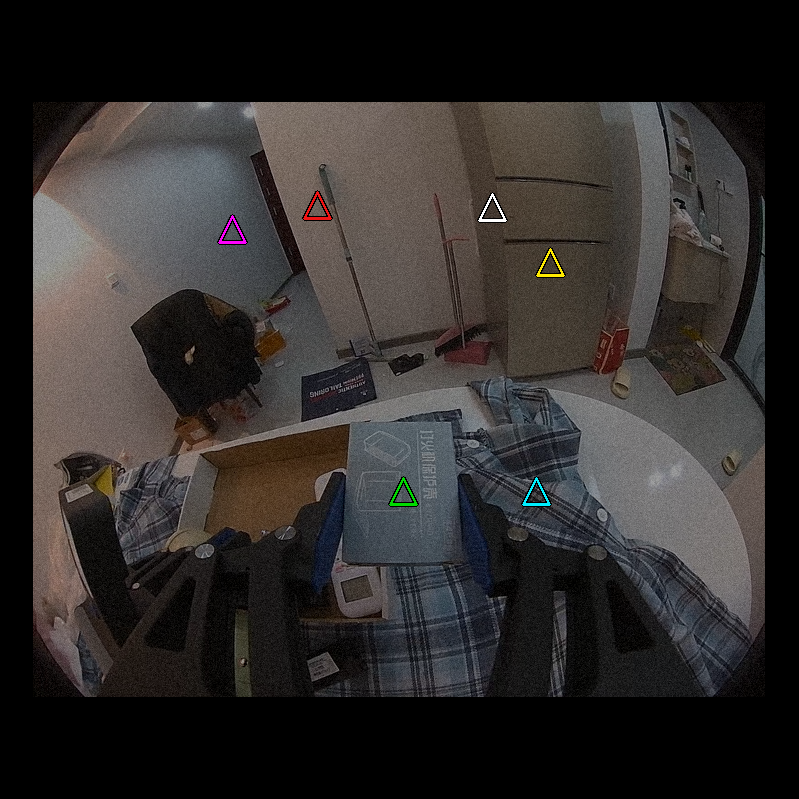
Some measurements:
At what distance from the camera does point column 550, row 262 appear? 88.1 cm
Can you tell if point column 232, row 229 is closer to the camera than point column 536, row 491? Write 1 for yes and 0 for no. 0
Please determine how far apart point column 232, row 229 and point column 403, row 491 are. 352.8 cm
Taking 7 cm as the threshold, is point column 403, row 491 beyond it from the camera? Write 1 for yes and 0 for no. 1
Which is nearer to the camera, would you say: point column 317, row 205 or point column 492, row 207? Point column 492, row 207
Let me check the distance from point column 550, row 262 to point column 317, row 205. 113.1 cm
